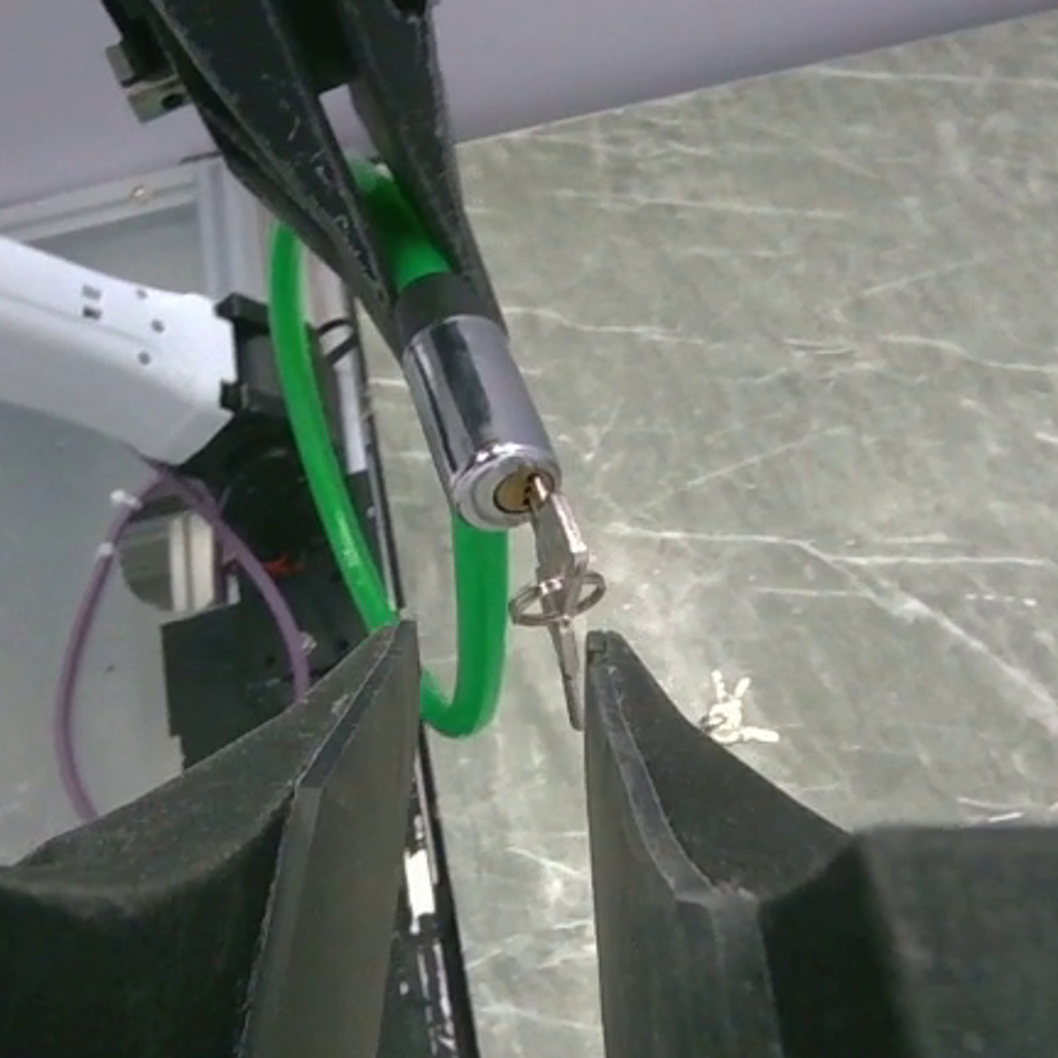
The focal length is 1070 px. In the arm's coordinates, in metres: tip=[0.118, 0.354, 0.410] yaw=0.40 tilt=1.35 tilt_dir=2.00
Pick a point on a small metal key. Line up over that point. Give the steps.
Small metal key: pixel (565, 590)
Spot straight below the gripper: (624, 949)
Error right in the image ≈ 0.007 m, ignoring height (the point only appears left of the landing spot because of the viewpoint)
Error up in the image ≈ 0.021 m
Image right, in the arm's axes = (cos(yaw), sin(yaw)) = (cos(0.40), sin(0.40)) = (0.921, 0.389)
Image up, in the arm's axes = (-sin(yaw), cos(yaw)) = (-0.389, 0.921)
Move = error right * image right + error up * image up = 0.007 * (0.921, 0.389) + 0.021 * (-0.389, 0.921) = (-0.002, 0.022) m
Goal = tip + move = (0.118, 0.354) + (-0.002, 0.022) = (0.116, 0.376) m
Distance to move = sqrt((-0.002)^2 + 0.022^2) = 0.022 m
Lined up to begin with (within 0.02 m)? 0.022 >= 0.02, so no
